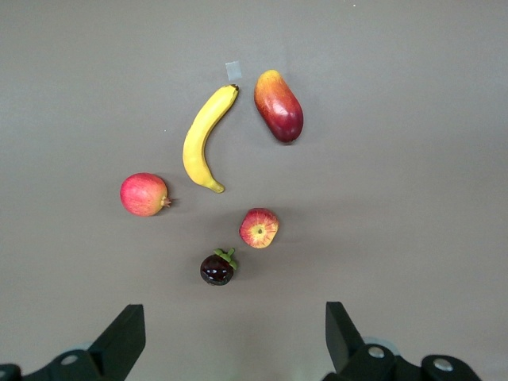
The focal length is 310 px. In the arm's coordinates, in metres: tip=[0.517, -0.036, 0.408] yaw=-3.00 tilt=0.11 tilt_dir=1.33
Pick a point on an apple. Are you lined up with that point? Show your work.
Apple: pixel (259, 224)
Spot straight below the gripper: (260, 184)
Gap right in the picture ~ 0.000 m
Gap up in the picture ~ -0.060 m
Picture right, in the arm's axes = (cos(yaw), sin(yaw)) = (cos(-3.00), sin(-3.00)) = (-0.990, -0.141)
Picture up, in the arm's axes = (-sin(yaw), cos(yaw)) = (0.141, -0.990)
Move = gap right * picture right + gap up * picture up = 0.000 * (-0.990, -0.141) + (-0.060) * (0.141, -0.990) = (-0.008, 0.059) m
Target = tip + move = (0.517, -0.036) + (-0.008, 0.059) = (0.509, 0.023) m
Distance to move = sqrt((-0.008)**2 + 0.059**2) = 0.060 m
Lined up (within 0.02 m)? 0.060 >= 0.02, so no
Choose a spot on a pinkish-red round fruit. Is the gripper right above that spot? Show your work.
Pinkish-red round fruit: pixel (144, 190)
Spot straight below the gripper: (260, 184)
Gap right in the picture ~ -0.195 m
Gap up in the picture ~ 0.002 m
Picture right, in the arm's axes = (cos(yaw), sin(yaw)) = (cos(-3.00), sin(-3.00)) = (-0.990, -0.141)
Picture up, in the arm's axes = (-sin(yaw), cos(yaw)) = (0.141, -0.990)
Move = gap right * picture right + gap up * picture up = -0.195 * (-0.990, -0.141) + 0.002 * (0.141, -0.990) = (0.193, 0.026) m
Target = tip + move = (0.517, -0.036) + (0.193, 0.026) = (0.710, -0.010) m
Distance to move = sqrt(0.193**2 + 0.026**2) = 0.195 m
Lined up (within 0.02 m)? 0.195 >= 0.02, so no
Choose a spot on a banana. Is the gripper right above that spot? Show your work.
Banana: pixel (223, 98)
Spot straight below the gripper: (260, 184)
Gap right in the picture ~ -0.057 m
Gap up in the picture ~ 0.152 m
Picture right, in the arm's axes = (cos(yaw), sin(yaw)) = (cos(-3.00), sin(-3.00)) = (-0.990, -0.141)
Picture up, in the arm's axes = (-sin(yaw), cos(yaw)) = (0.141, -0.990)
Move = gap right * picture right + gap up * picture up = -0.057 * (-0.990, -0.141) + 0.152 * (0.141, -0.990) = (0.078, -0.142) m
Target = tip + move = (0.517, -0.036) + (0.078, -0.142) = (0.595, -0.178) m
Distance to move = sqrt(0.078**2 + (-0.142)**2) = 0.162 m
Lined up (within 0.02 m)? 0.162 >= 0.02, so no
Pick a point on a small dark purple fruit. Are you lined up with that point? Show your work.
Small dark purple fruit: pixel (217, 266)
Spot straight below the gripper: (260, 184)
Gap right in the picture ~ -0.078 m
Gap up in the picture ~ -0.140 m
Picture right, in the arm's axes = (cos(yaw), sin(yaw)) = (cos(-3.00), sin(-3.00)) = (-0.990, -0.141)
Picture up, in the arm's axes = (-sin(yaw), cos(yaw)) = (0.141, -0.990)
Move = gap right * picture right + gap up * picture up = -0.078 * (-0.990, -0.141) + (-0.140) * (0.141, -0.990) = (0.057, 0.150) m
Target = tip + move = (0.517, -0.036) + (0.057, 0.150) = (0.574, 0.114) m
Distance to move = sqrt(0.057**2 + 0.150**2) = 0.160 m
Lined up (within 0.02 m)? 0.160 >= 0.02, so no
